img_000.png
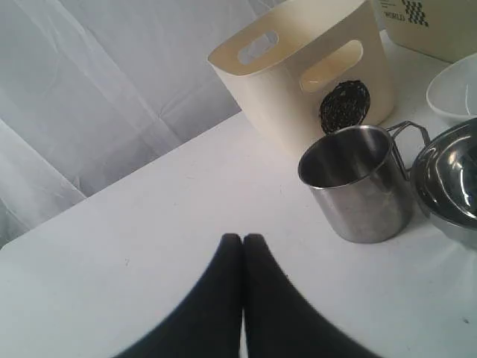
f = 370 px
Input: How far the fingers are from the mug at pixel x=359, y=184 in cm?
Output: 18.9 cm
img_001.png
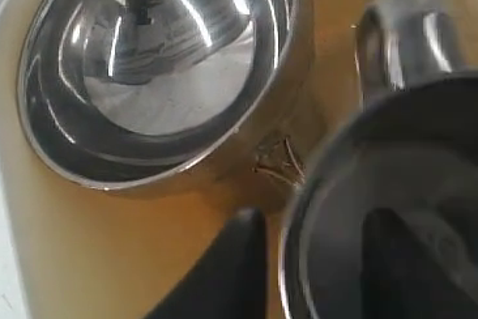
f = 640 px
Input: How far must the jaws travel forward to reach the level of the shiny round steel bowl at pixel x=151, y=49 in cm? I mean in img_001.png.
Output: 14.5 cm
